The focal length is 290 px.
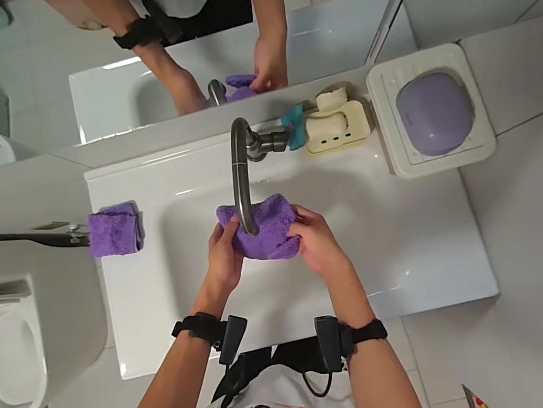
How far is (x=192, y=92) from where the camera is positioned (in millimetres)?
551

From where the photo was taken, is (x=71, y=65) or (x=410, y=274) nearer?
(x=410, y=274)

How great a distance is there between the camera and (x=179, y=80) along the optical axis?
1.731ft

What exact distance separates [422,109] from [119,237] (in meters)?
0.635

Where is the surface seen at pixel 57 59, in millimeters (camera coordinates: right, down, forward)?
(-1132, -762, 1545)

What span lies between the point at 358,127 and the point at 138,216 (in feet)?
1.681

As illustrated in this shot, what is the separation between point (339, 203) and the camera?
29.38 inches

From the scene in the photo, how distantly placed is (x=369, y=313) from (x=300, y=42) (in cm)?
57.7

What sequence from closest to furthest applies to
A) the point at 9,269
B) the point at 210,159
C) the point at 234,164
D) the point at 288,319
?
the point at 234,164
the point at 288,319
the point at 210,159
the point at 9,269

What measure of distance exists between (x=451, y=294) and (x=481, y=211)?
186 mm

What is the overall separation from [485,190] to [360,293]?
12.86 inches

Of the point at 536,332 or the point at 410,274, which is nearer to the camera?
the point at 536,332

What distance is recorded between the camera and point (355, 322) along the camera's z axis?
0.426m

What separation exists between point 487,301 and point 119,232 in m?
0.816

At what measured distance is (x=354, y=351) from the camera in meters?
0.406

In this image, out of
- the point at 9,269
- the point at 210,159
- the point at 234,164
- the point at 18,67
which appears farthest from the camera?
the point at 18,67

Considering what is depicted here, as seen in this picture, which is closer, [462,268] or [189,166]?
[462,268]

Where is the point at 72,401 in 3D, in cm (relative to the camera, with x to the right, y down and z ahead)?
(-90.5, 89.6, 132.6)

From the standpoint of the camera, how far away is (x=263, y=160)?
2.178ft

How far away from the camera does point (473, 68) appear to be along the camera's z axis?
1.616 ft

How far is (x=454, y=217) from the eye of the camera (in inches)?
24.10

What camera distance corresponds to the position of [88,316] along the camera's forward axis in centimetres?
136.7

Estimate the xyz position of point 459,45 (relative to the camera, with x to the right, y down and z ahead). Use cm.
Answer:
(32.8, -27.6, 50.8)
